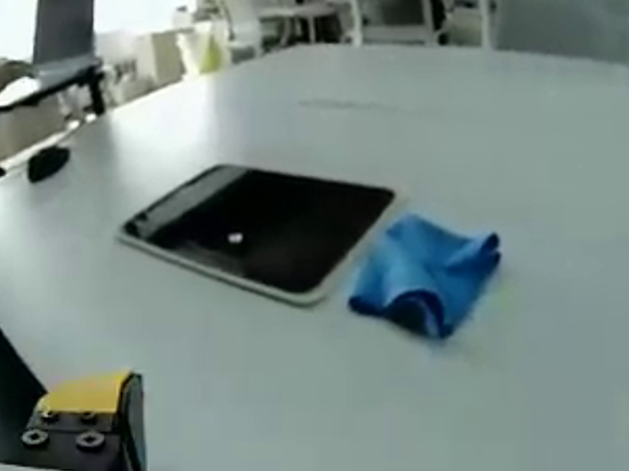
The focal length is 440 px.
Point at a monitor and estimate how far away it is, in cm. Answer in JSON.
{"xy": [65, 11], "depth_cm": 80.0}
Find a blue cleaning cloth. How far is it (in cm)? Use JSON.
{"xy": [424, 274], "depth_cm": 26.2}
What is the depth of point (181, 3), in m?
4.848
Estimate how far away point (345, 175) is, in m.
0.450
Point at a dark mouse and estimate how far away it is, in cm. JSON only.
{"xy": [46, 160], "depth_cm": 51.9}
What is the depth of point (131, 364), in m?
0.224
